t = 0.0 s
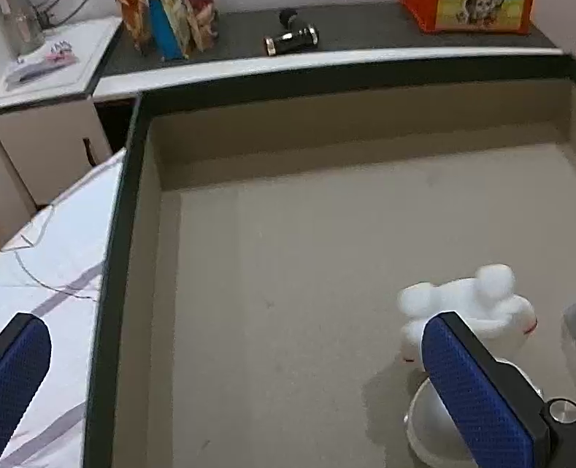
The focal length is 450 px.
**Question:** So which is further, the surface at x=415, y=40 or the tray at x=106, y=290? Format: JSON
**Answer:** {"answer": "surface at x=415, y=40"}

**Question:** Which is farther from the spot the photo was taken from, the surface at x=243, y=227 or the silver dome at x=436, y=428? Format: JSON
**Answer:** {"answer": "surface at x=243, y=227"}

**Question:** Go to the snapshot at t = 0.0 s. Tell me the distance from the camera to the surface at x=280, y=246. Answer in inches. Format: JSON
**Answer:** {"answer_in": 8.9}

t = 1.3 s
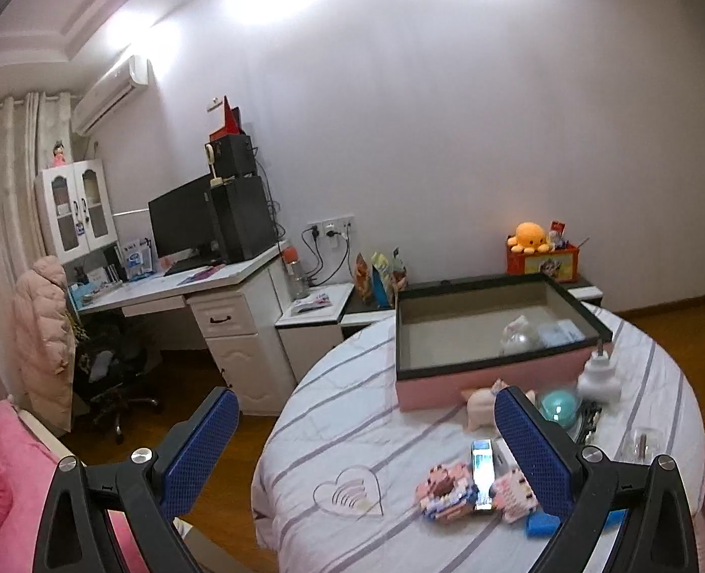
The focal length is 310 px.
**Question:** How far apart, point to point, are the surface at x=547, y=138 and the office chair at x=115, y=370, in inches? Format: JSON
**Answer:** {"answer_in": 102.3}

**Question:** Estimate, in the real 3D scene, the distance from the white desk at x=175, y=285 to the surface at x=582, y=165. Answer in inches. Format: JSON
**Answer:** {"answer_in": 81.3}

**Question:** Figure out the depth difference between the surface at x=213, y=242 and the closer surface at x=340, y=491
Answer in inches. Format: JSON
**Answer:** {"answer_in": 51.0}

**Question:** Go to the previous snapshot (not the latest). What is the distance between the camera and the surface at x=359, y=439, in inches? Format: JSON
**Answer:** {"answer_in": 6.5}

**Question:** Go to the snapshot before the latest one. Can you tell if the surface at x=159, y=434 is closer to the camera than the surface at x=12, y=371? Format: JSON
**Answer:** {"answer": false}

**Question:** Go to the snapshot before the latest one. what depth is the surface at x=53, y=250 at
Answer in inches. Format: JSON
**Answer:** {"answer_in": 9.2}

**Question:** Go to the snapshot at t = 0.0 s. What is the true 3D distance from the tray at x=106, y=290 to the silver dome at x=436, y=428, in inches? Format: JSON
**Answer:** {"answer_in": 5.0}

